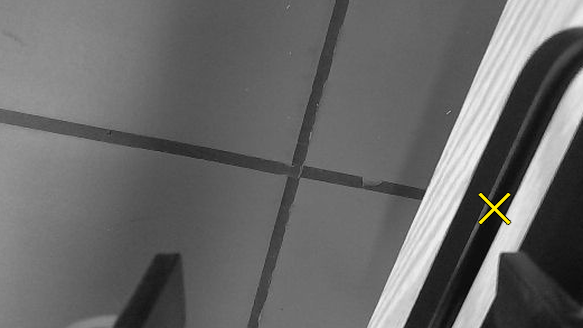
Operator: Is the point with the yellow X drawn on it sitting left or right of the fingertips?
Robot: right
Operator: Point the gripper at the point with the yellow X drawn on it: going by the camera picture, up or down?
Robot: up
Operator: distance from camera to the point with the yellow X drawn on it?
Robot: ~0.128 meters
